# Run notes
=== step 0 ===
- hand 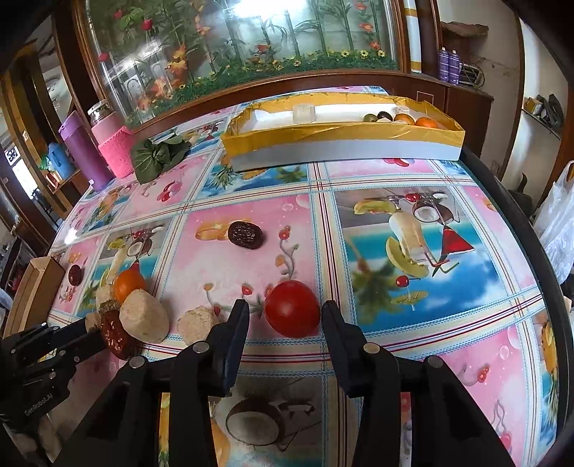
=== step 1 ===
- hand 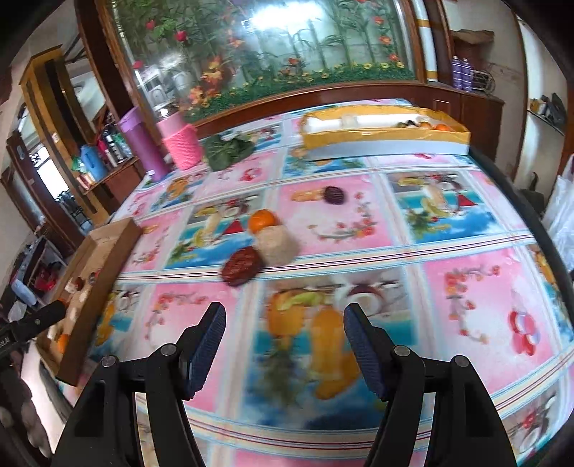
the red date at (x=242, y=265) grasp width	3 centimetres
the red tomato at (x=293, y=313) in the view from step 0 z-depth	11 centimetres
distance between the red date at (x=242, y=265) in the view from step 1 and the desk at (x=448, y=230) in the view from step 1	21 centimetres
